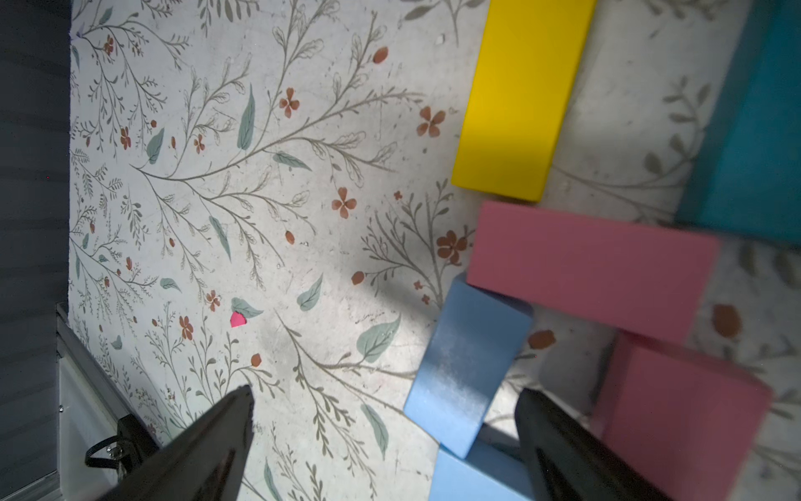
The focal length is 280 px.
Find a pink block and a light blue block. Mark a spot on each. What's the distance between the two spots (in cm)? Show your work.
Pink block: at (590, 264), depth ≈ 8.4 cm
Light blue block: at (468, 369), depth ≈ 10.5 cm
Gap in the image plane ≈ 4.9 cm
Depth gap = 10.5 − 8.4 = 2.1 cm
Total distance = √(gap in the image plane² + depth gap²) = √(4.9² + 2.1²) = 5.3 cm
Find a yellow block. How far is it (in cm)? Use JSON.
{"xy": [520, 99], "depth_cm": 8.9}
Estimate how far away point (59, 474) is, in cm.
42.3
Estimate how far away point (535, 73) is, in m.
0.086
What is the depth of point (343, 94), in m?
0.137
